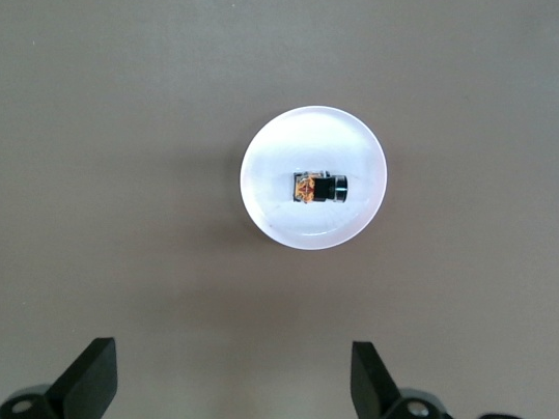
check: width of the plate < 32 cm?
yes
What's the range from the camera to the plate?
50.7 cm
